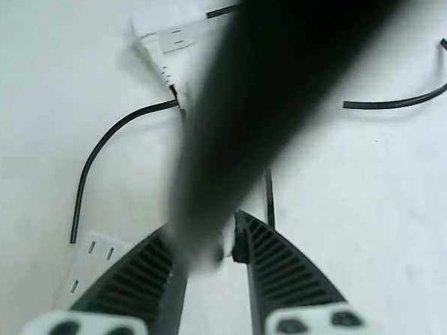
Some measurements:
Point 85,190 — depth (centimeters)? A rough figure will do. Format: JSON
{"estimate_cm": 23}
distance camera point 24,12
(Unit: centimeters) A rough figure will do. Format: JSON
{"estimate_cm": 29}
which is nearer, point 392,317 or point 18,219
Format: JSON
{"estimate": "point 392,317"}
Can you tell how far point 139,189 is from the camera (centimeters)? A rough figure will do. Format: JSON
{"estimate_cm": 23}
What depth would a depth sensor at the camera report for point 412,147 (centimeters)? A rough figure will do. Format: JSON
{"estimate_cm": 22}
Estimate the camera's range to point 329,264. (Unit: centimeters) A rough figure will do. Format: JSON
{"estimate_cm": 20}
